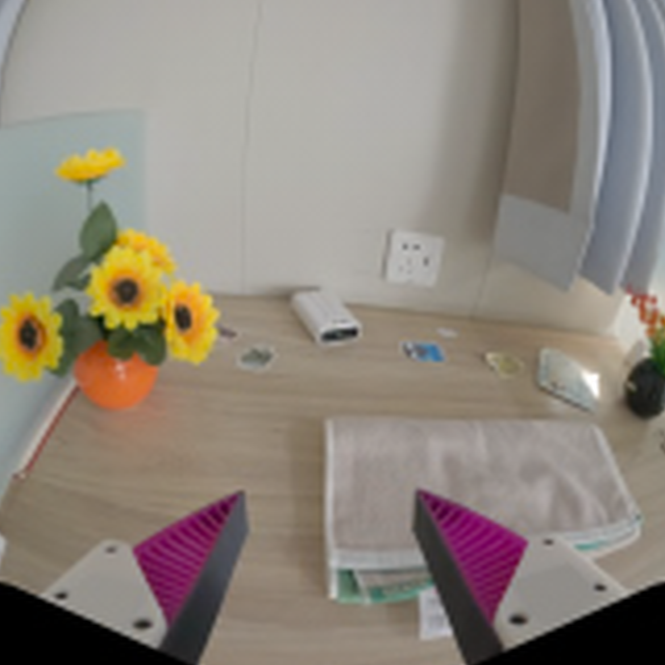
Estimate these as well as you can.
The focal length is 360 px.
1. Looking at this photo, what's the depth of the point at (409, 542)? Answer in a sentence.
The camera is 25.1 cm from the point at (409, 542).
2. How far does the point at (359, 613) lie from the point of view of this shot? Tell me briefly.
Around 21.2 cm.
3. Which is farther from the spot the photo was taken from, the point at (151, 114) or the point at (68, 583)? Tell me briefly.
Probably the point at (151, 114).
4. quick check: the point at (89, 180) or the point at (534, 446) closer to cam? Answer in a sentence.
That would be the point at (89, 180).
